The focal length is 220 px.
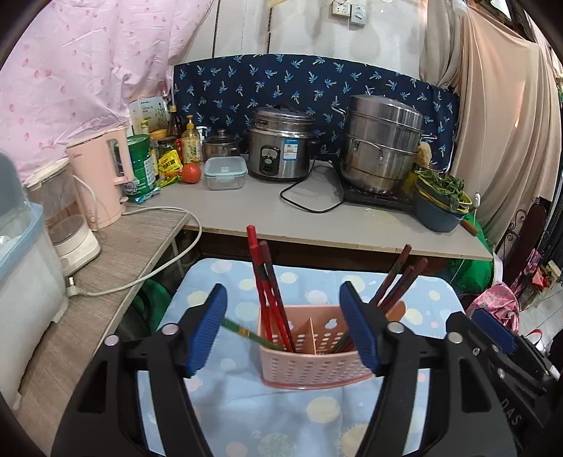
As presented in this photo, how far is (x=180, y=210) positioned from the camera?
551mm

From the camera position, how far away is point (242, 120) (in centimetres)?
94.8

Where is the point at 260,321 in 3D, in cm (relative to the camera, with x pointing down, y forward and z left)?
(10.3, 22.5, 2.3)

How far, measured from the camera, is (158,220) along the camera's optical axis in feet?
1.61

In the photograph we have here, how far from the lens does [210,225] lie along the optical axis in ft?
1.79

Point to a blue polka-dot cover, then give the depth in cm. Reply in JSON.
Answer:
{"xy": [267, 404], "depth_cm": 24.2}

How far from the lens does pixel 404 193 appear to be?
28.62 inches

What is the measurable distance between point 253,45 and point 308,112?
0.47 meters

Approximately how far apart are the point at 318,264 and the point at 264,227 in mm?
217

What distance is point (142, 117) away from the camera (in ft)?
2.30

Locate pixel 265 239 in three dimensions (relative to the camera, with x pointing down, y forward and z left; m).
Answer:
(0.028, 0.547, 0.041)

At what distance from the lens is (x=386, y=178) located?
2.121 feet

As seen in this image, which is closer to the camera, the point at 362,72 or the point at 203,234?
the point at 203,234

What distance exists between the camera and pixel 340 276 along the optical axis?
475mm

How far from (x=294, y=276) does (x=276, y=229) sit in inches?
5.53

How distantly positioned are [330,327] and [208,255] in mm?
546

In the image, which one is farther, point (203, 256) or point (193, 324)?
point (203, 256)

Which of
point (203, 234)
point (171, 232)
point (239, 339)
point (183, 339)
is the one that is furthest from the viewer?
point (203, 234)
